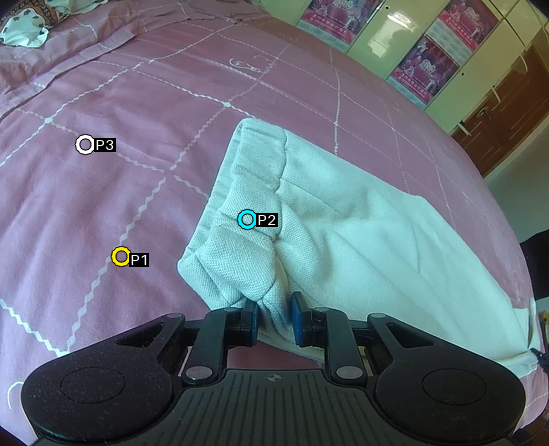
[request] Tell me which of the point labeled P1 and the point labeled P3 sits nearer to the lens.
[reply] The point labeled P1.
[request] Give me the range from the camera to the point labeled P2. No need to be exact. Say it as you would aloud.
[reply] Fourteen centimetres.
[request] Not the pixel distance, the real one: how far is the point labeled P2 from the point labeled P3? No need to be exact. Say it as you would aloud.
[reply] Sixteen centimetres.
